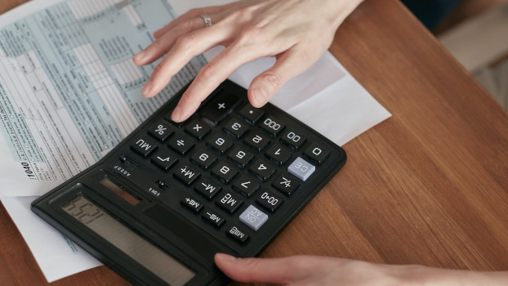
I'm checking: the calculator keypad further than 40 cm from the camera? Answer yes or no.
yes

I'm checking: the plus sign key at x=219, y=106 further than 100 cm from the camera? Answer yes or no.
no

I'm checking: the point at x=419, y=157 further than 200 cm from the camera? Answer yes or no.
no

